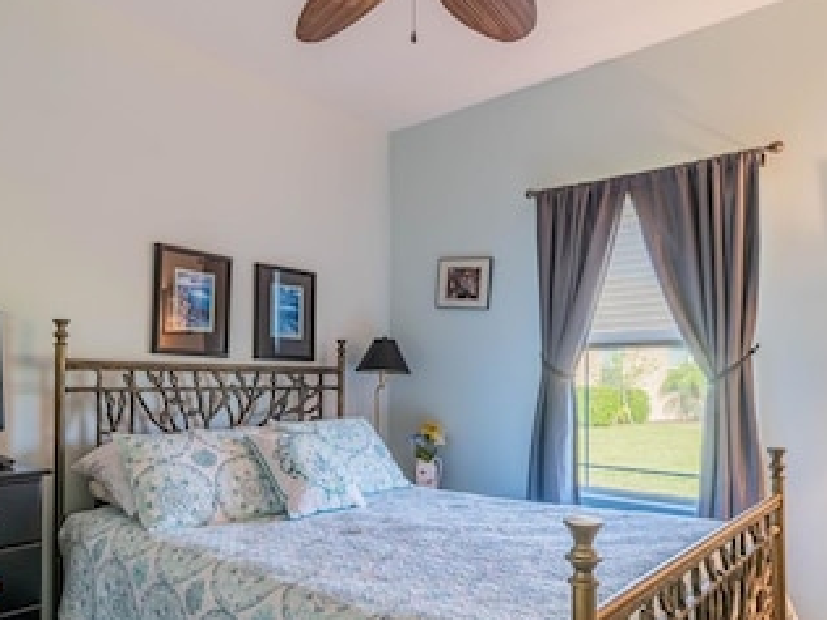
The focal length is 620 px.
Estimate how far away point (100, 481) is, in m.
2.510
